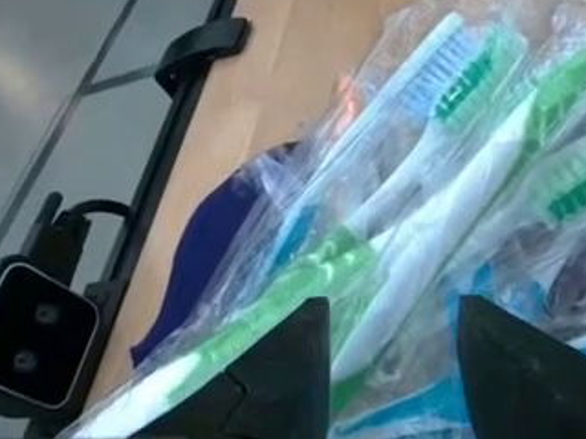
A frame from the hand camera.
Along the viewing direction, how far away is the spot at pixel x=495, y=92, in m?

0.135 m.

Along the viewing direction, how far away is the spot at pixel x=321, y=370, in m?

0.083 m.

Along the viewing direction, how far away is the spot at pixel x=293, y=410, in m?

0.066 m.

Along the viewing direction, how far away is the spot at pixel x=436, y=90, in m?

0.143 m.

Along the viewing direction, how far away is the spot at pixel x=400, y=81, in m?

0.151 m.

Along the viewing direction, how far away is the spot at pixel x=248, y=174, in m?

0.251 m.

